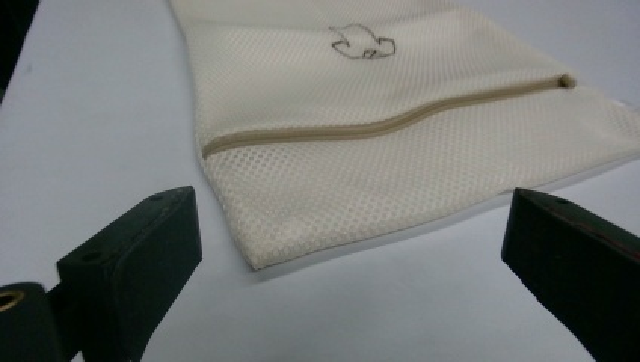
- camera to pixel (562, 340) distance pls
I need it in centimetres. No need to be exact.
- about 16cm
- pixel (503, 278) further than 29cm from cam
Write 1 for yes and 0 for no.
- 0
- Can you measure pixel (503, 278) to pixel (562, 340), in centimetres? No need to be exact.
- about 4cm
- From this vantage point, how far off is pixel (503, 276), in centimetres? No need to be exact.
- about 19cm
